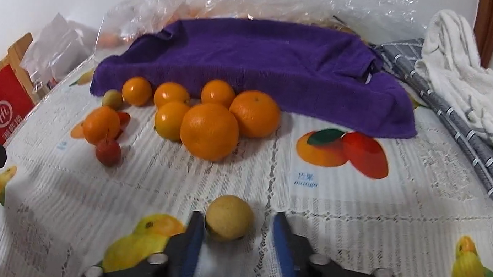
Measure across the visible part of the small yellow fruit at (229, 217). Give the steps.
True span: about 2.5 cm
Opposite edges: (225, 195), (233, 240)
Span in the image = sqrt((233 - 225)^2 + (240 - 195)^2) = 46 px
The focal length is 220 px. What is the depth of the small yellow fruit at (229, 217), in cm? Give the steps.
Depth = focal length * true span / span in the image = 220 * 2.5 / 46 = 12.0 cm
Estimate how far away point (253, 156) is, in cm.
16.6
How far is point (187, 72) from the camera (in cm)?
19.9
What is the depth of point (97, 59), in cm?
34.8
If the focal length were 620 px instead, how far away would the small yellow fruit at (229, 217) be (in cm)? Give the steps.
Depth = focal length * true span / span in the image = 620 * 2.5 / 46 = 33.7 cm
